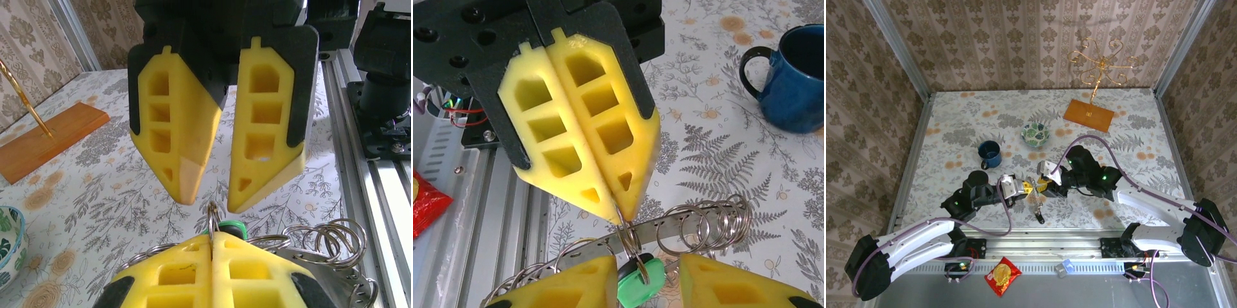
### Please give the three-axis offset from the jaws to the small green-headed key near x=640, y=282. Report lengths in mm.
3 to the left, 19 down and 11 forward

